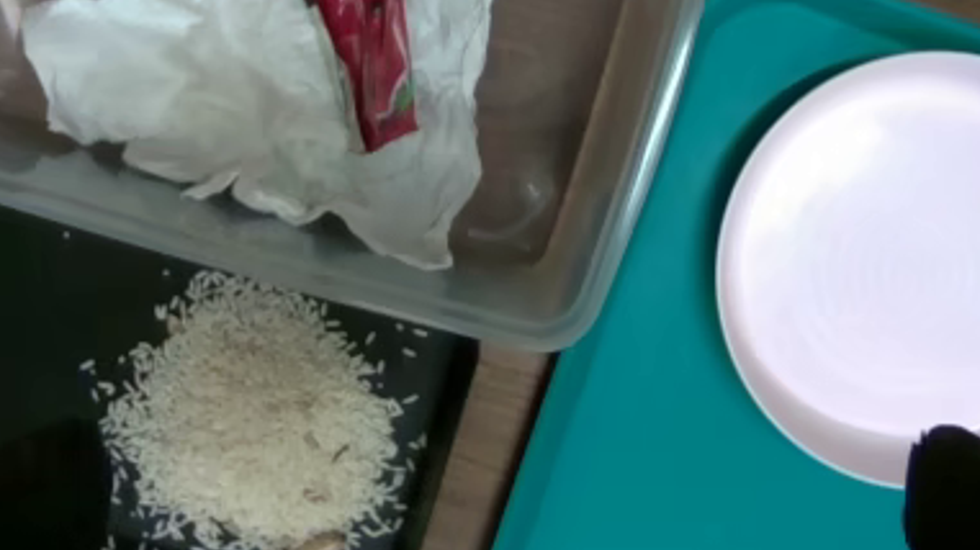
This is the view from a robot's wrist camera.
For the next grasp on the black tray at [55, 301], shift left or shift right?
Should be left.
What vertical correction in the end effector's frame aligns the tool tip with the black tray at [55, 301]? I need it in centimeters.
For the arm to point straight at the black tray at [55, 301], its up/down shift in the gripper frame is 14.4 centimeters down.
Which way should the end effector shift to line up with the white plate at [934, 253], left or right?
I'd say right.
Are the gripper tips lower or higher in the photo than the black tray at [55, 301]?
The gripper tips are lower in the photo.
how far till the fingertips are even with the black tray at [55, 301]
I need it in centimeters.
Still 23.2 centimeters.
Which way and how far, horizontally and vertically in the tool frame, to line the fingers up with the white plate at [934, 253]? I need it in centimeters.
Move 18.8 centimeters to the right and 12.6 centimeters down.
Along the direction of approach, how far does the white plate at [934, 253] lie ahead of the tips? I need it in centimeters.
The white plate at [934, 253]: 24.5 centimeters.
